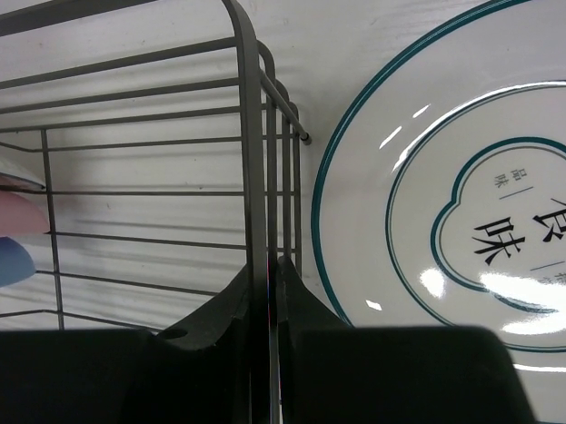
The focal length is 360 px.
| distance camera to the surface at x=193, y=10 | 20.8 cm |
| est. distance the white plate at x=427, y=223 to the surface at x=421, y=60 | 8.0 cm |
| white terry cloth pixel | no white terry cloth in this image |
